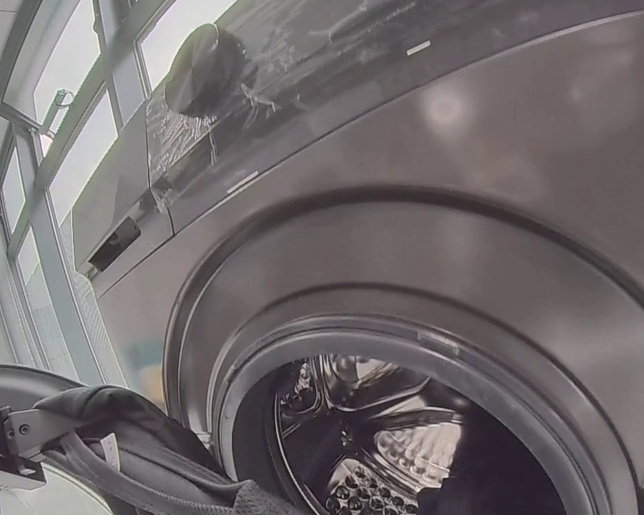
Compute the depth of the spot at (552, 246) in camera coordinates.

136 mm

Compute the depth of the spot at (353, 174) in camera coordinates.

181 mm

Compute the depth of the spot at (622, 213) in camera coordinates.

117 mm

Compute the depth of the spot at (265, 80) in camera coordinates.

194 mm

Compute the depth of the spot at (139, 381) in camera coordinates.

364 mm

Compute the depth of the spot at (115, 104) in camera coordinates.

1391 mm

